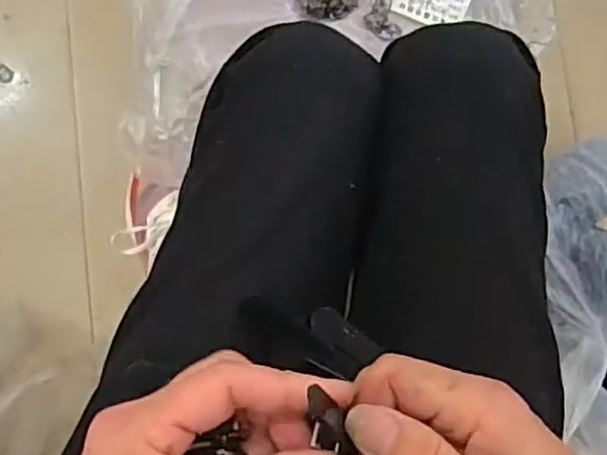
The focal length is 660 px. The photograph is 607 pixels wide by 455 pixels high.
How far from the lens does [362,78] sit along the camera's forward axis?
0.378 m

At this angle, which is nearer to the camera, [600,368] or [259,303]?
[259,303]

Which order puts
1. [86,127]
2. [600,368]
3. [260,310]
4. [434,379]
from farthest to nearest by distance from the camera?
[86,127] → [600,368] → [260,310] → [434,379]

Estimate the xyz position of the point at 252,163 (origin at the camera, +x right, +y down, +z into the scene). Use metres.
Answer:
(-0.027, -0.035, 0.368)

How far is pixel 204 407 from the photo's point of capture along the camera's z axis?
221 mm

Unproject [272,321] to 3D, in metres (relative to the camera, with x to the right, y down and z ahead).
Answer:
(-0.016, 0.051, 0.362)

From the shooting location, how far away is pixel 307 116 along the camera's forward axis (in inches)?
14.55

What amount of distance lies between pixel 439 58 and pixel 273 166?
11.3 cm

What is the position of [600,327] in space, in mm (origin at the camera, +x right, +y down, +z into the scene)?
(266, 90, 577)

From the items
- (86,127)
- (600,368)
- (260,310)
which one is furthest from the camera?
(86,127)

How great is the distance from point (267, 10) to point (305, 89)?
0.293 m

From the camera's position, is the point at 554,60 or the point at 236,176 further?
the point at 554,60

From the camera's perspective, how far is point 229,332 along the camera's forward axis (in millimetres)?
352

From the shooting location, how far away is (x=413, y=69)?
37.7 cm

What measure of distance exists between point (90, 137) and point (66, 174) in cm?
5.3

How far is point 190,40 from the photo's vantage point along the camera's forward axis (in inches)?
24.69

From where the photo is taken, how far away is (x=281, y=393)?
22.4 centimetres

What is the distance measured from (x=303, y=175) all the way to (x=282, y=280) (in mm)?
58

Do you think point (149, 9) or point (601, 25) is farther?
point (601, 25)

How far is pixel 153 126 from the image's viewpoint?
0.633 m

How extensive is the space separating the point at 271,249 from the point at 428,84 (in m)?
0.128

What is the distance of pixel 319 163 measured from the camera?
1.218ft

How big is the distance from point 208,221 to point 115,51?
0.526m
